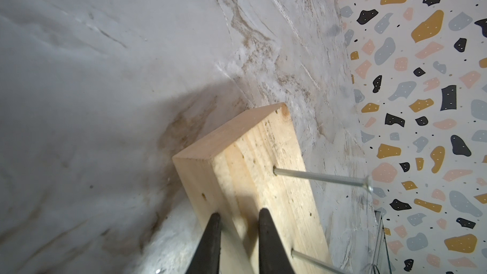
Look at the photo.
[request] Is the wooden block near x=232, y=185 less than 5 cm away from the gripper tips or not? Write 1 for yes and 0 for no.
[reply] 1
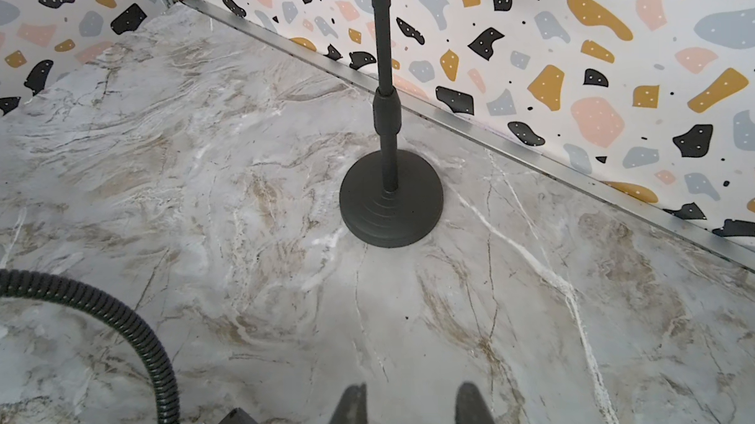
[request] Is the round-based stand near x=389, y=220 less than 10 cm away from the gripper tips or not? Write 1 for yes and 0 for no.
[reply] 0
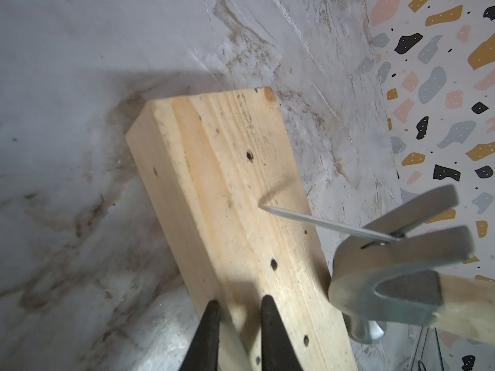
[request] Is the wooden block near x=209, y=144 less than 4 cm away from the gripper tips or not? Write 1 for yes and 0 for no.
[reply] 0
